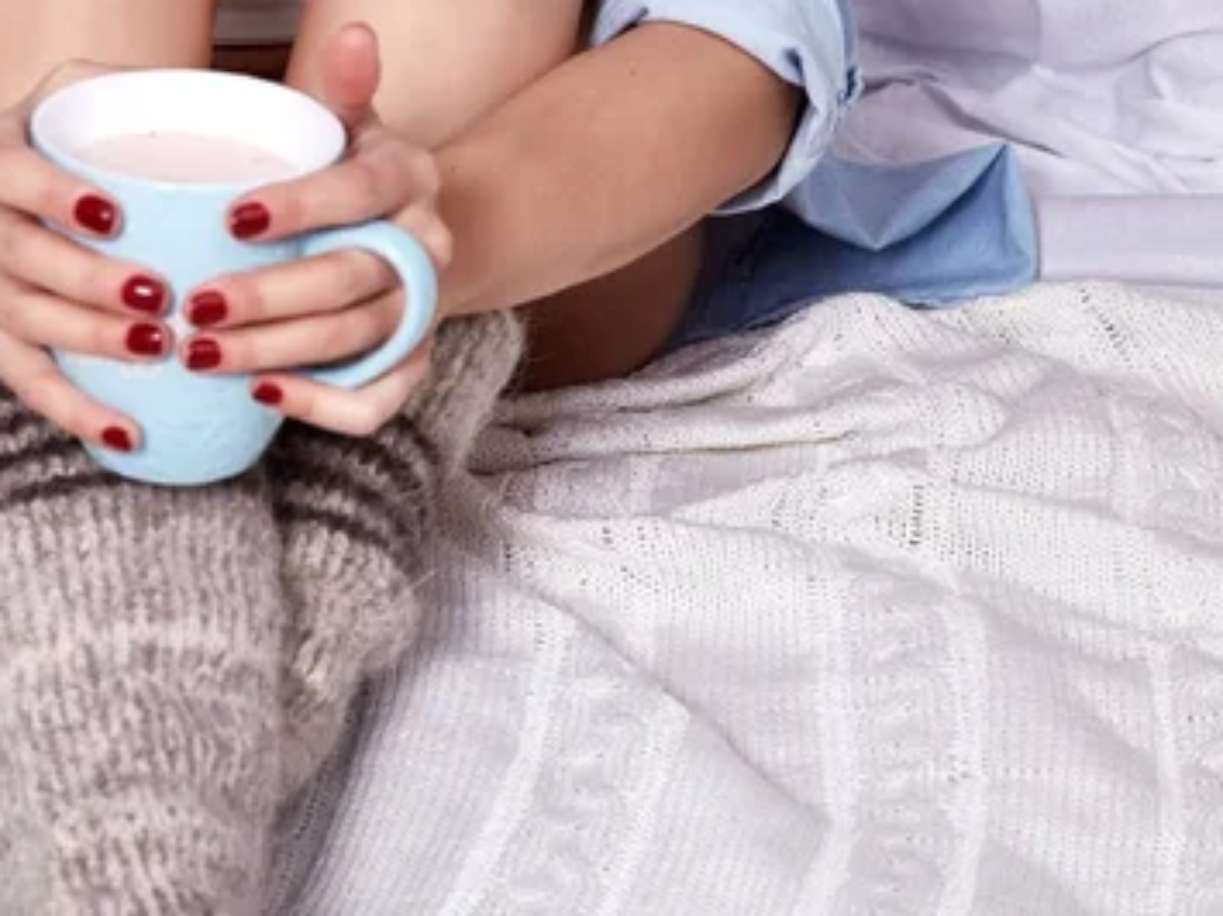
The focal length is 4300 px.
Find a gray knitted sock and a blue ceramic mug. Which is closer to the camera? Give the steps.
Gray knitted sock: at (370, 532), depth ≈ 135.7 cm
Blue ceramic mug: at (211, 253), depth ≈ 120.4 cm
Depths: 120.4 < 135.7
Closer: blue ceramic mug
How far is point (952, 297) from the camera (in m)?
1.70
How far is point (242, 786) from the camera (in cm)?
128.6
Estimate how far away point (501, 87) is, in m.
1.45
